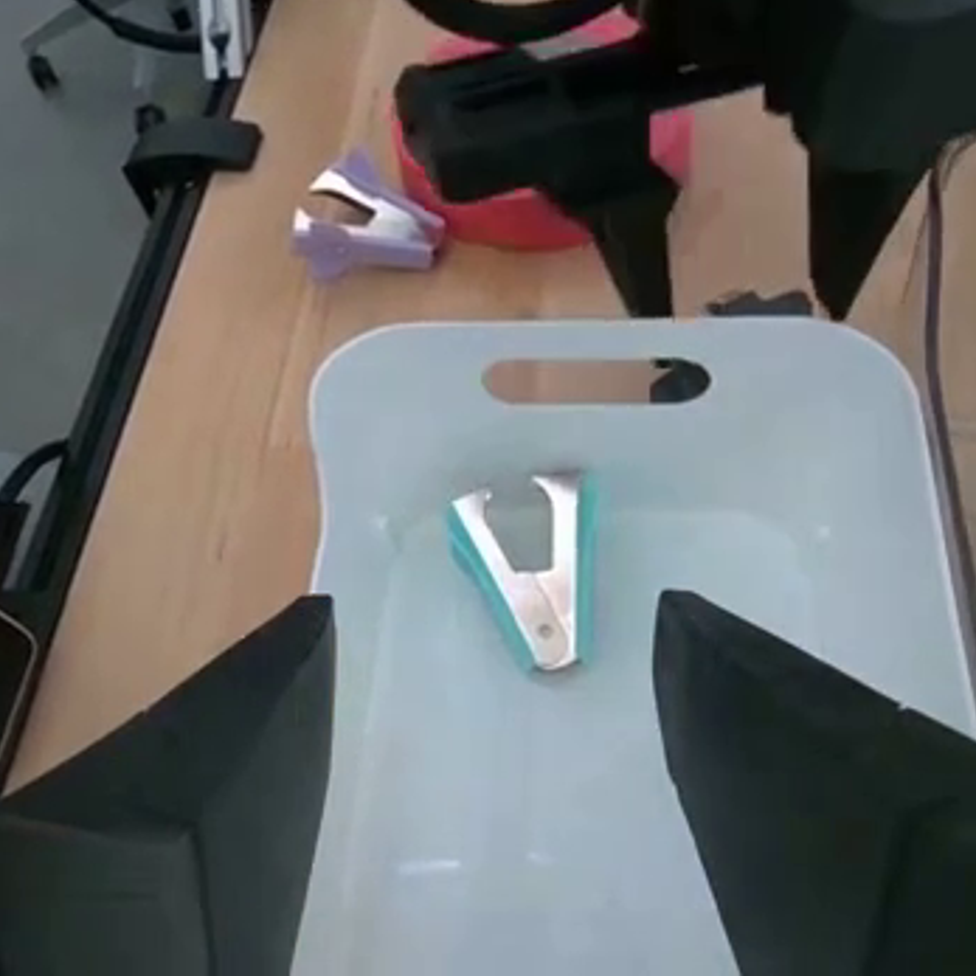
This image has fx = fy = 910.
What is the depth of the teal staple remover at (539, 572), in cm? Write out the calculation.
Physical size ~ 3.4 cm
Endpoints: (468, 572), (589, 572)
Size in pixels = 589 - 468 = 121 px
Distance = focal length * physical size / size in pixels = 910 * 3.4 / 121 = 25.6 cm
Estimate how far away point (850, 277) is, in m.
0.265
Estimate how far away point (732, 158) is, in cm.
35.8
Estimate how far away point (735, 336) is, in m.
0.217
